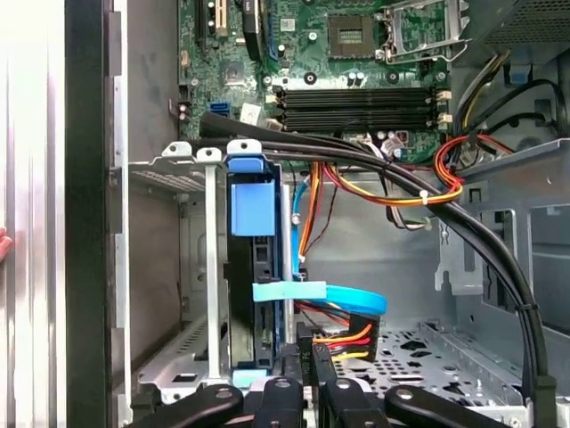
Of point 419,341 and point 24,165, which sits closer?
point 419,341

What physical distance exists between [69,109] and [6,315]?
283 mm

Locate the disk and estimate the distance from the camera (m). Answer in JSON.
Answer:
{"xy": [254, 209], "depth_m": 0.177}

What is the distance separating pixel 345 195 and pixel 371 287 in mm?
90

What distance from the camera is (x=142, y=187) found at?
0.801 ft

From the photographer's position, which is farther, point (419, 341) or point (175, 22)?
point (175, 22)

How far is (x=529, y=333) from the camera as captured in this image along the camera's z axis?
0.191 meters

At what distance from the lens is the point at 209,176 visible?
0.181 m

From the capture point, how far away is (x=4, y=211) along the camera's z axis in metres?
0.340

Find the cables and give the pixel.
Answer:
(409, 177)

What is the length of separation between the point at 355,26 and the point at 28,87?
321mm

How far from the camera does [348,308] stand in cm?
18.2

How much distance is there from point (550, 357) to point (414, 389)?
0.144 metres

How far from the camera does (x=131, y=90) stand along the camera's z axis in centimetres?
23.0

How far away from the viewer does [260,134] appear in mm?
248

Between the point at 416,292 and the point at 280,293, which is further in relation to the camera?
the point at 416,292

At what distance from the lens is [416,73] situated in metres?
0.319

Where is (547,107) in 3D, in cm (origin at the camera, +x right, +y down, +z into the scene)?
(24.3, -10.2, 32.3)

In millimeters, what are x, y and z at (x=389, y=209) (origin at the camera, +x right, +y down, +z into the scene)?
(81, -7, 272)
